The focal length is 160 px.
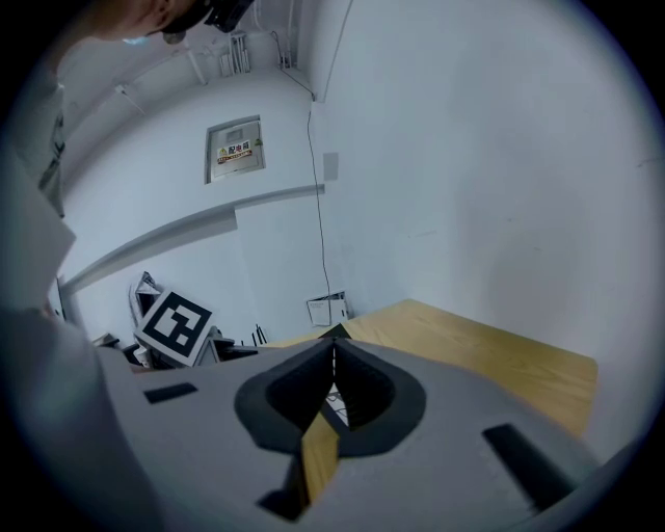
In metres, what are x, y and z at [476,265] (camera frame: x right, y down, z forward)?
(0.340, 0.006, 0.299)

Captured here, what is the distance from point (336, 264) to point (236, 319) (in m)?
0.887

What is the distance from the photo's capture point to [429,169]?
35.5cm

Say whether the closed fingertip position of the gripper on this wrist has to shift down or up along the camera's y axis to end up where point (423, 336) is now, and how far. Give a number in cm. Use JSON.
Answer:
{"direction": "down", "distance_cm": 13.0}

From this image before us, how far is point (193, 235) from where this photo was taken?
0.978 metres

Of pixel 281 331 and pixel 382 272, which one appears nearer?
pixel 382 272

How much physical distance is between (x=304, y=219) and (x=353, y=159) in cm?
51.0

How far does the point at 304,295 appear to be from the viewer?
108.6 cm

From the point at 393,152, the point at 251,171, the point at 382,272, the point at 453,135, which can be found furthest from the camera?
the point at 251,171

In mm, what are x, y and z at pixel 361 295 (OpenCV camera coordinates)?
(191, 229, 1074)

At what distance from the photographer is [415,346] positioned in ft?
1.033

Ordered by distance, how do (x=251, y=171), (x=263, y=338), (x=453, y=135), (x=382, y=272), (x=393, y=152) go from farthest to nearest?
(x=263, y=338), (x=251, y=171), (x=382, y=272), (x=393, y=152), (x=453, y=135)

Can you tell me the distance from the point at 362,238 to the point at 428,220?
0.474m

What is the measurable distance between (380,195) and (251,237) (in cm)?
84.7

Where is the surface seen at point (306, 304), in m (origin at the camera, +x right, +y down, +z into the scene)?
(-0.199, 0.301, 1.091)

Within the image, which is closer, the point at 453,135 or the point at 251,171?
the point at 453,135

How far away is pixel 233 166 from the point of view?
0.932 m

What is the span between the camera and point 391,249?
0.638m

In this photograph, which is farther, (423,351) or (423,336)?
(423,336)

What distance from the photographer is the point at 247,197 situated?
0.928m

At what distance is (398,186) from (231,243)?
1140mm

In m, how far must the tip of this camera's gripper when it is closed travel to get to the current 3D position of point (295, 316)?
1.061

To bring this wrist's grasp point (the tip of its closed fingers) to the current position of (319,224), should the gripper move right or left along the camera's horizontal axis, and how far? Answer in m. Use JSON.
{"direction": "left", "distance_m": 0.094}

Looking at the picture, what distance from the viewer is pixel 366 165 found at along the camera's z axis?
0.645 m

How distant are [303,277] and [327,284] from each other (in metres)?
0.176

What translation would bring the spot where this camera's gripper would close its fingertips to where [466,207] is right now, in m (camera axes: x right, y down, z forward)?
(0.315, -0.183, 0.184)

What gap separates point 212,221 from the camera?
1006 millimetres
